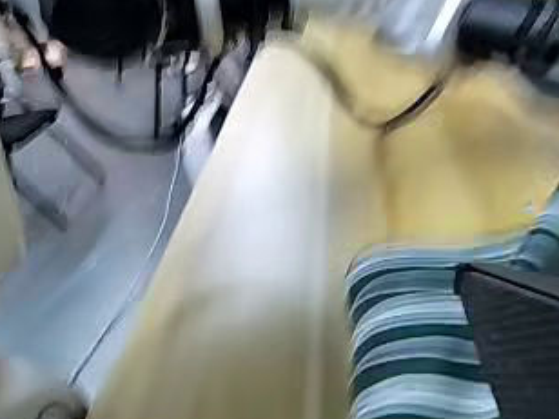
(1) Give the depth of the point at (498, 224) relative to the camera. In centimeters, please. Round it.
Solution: I'd say 30 centimeters.
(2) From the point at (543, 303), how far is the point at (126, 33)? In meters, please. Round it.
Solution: Estimated: 0.29 meters.
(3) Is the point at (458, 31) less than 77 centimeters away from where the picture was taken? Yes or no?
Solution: yes
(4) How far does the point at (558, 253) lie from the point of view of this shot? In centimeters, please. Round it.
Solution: The depth is 22 centimeters.
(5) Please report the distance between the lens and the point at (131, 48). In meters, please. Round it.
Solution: About 0.32 meters.
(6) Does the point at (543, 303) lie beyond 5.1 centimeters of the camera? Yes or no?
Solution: yes
